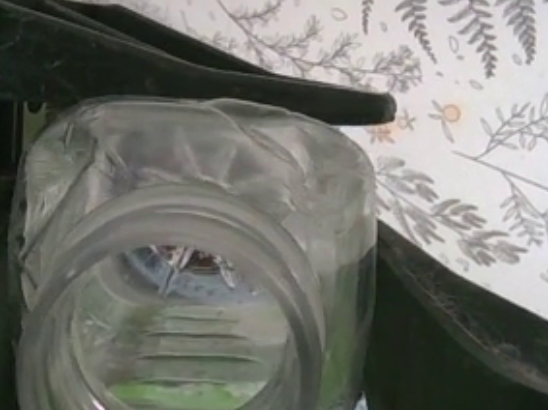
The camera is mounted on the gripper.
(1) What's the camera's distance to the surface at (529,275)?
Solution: 36.5 cm
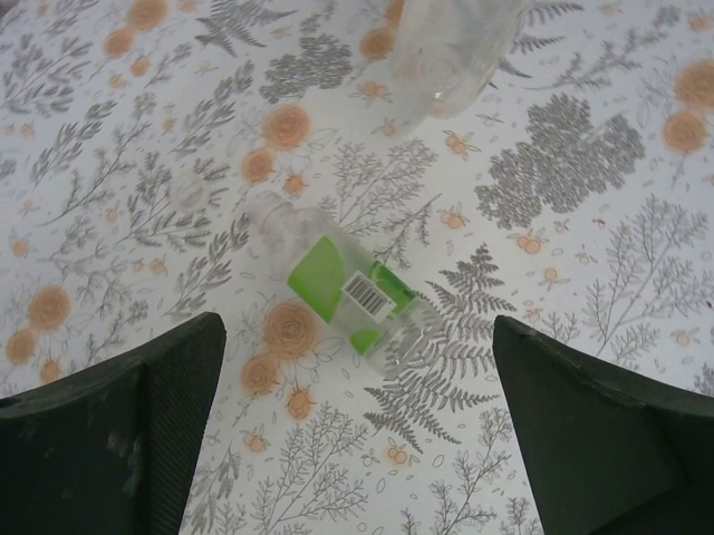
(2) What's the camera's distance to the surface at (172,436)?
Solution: 11.0 cm
